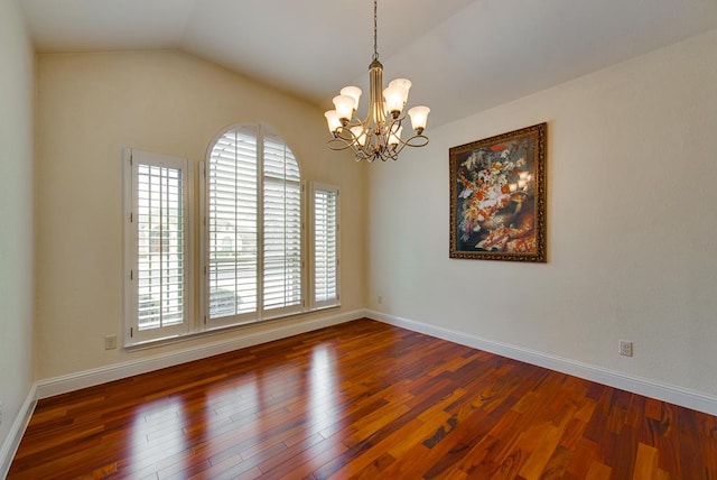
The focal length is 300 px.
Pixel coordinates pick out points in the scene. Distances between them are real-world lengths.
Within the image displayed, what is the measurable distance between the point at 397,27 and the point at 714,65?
95.8 inches

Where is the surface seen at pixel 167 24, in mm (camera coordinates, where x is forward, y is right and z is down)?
(2625, -1664, -1879)

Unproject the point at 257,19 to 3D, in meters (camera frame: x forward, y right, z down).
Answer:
(2.68, -0.90, -1.96)

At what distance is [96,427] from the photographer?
2.08 meters

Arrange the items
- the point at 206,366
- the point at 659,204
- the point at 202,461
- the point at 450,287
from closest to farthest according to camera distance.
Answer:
the point at 202,461
the point at 659,204
the point at 206,366
the point at 450,287

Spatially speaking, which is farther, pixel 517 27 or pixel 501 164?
pixel 501 164

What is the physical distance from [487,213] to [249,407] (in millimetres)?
3015

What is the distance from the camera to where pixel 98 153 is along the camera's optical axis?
2680mm

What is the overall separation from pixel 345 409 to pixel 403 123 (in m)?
3.43

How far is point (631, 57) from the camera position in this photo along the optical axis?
8.38ft

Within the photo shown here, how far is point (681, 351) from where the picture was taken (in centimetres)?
236

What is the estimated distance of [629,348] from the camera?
2586mm

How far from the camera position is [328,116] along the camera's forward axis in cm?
236

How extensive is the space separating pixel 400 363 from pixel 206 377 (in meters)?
1.89

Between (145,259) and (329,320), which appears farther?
(329,320)

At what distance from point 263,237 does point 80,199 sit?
1674mm

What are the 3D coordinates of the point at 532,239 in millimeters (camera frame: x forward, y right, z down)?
(3100, 1792, -6)

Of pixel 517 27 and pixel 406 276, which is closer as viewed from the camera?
pixel 517 27

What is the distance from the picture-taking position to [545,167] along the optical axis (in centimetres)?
302

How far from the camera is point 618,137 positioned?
2.63 m

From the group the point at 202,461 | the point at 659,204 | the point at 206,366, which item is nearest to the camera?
the point at 202,461

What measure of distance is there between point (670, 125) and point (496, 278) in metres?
1.92

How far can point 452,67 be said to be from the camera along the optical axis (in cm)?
310
